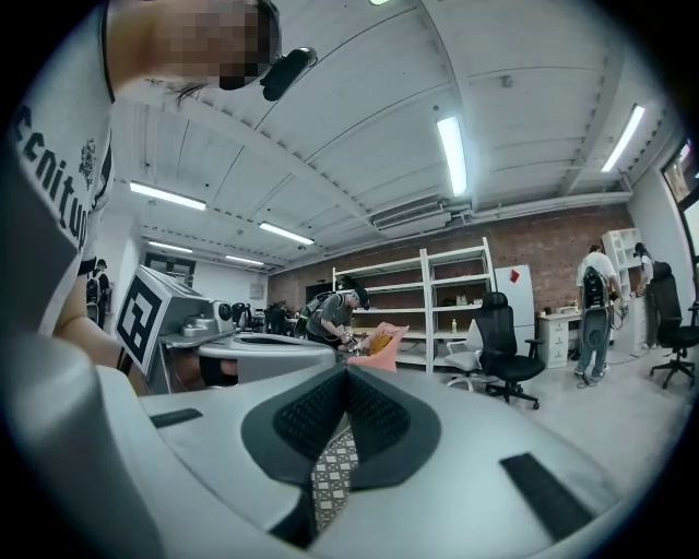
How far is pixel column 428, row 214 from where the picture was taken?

2.31 meters

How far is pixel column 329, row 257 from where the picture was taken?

4.19 meters

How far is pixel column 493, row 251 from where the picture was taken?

2.15 meters

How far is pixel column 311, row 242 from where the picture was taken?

3.07 meters

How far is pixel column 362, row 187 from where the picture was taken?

2.13 meters

